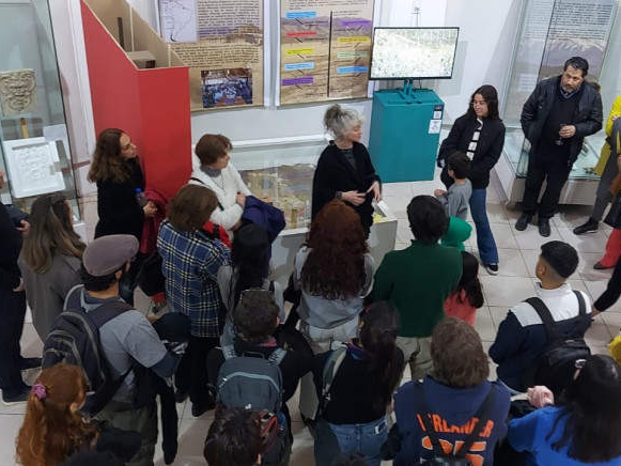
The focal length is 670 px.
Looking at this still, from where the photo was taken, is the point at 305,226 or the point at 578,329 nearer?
the point at 578,329

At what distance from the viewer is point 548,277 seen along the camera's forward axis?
116 inches

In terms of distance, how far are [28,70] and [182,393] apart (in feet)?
9.34

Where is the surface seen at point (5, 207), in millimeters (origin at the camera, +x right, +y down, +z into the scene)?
(-1654, -137, 3721)

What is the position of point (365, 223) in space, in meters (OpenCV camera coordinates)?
(0.39, -0.06, 4.75)

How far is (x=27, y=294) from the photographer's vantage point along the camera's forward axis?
3.64 metres

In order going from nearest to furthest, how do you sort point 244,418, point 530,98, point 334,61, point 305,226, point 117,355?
point 244,418, point 117,355, point 305,226, point 530,98, point 334,61

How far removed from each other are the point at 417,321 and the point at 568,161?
3226 mm

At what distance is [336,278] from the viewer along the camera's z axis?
125 inches

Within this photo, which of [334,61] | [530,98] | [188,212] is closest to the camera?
[188,212]

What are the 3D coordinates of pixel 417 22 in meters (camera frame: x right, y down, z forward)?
(1.08, -2.13, 6.74)

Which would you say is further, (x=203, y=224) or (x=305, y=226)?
(x=305, y=226)

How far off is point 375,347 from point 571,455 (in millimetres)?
778

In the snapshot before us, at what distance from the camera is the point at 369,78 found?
6785 millimetres

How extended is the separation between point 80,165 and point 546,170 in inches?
170

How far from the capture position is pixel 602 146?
633cm

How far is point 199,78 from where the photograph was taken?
21.1 ft

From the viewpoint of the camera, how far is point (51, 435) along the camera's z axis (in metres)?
2.24

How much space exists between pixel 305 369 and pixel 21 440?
1064 mm

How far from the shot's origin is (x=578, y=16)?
6341mm

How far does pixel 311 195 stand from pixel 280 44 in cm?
229

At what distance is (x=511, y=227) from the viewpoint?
6.23 meters

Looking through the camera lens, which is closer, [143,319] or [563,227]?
[143,319]
